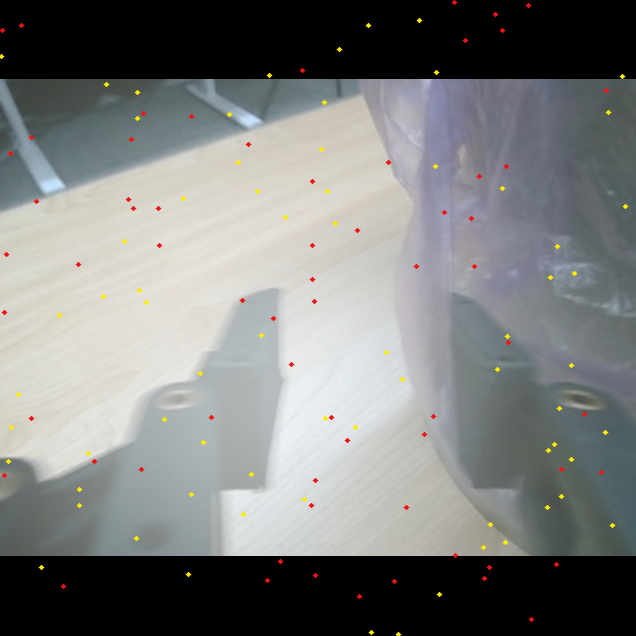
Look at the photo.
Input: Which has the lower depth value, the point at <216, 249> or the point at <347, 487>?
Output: point at <347, 487>
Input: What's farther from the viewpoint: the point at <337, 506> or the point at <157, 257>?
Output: point at <157, 257>
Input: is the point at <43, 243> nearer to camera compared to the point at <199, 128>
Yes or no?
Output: Yes
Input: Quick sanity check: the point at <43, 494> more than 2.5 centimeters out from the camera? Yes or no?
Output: Yes
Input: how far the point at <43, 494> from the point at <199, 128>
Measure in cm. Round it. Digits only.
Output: 193
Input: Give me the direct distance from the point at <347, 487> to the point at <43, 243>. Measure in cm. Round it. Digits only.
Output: 25
